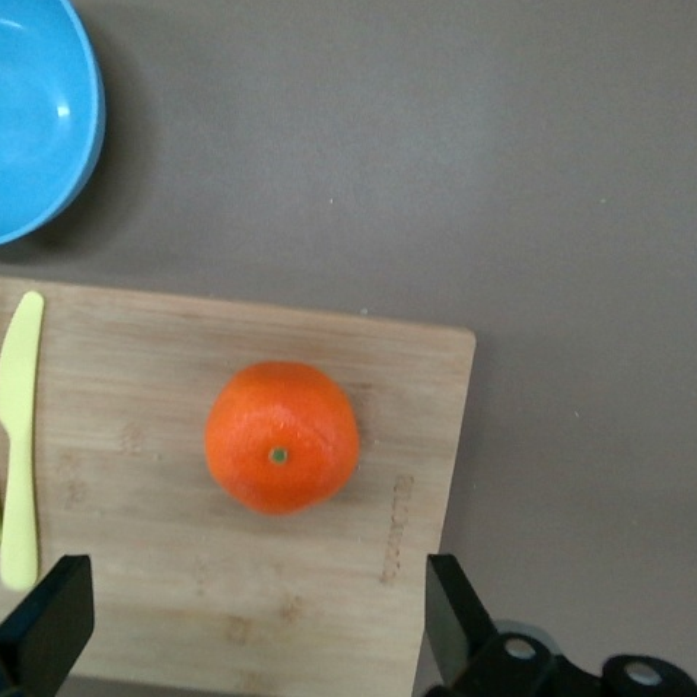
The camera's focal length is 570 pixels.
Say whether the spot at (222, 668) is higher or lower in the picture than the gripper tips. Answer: lower
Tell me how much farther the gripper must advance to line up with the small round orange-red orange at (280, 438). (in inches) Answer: about 3.6 inches
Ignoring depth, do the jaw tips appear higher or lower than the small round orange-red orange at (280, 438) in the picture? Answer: lower
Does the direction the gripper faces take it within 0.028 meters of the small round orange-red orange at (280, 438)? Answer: yep
